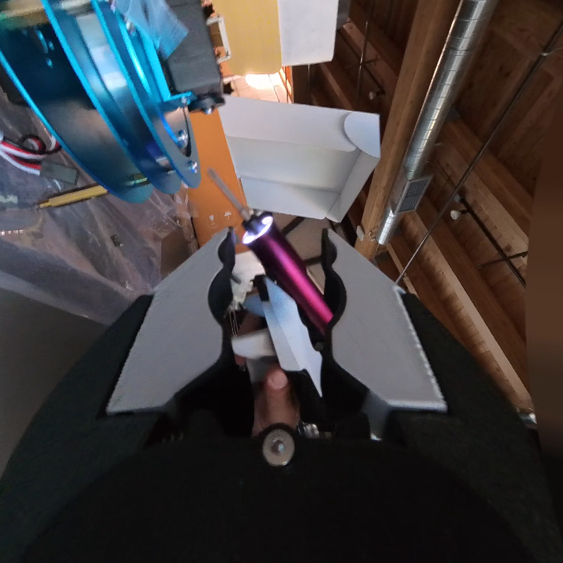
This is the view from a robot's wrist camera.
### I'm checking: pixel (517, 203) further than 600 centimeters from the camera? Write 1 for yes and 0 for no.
0

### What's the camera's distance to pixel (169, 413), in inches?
2.5 inches

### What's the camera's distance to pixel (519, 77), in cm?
244.1 centimeters

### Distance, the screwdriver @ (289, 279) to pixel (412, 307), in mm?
84 millimeters

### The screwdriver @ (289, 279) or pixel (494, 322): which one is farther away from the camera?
Pixel (494, 322)

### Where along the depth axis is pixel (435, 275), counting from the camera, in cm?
477.2 centimeters

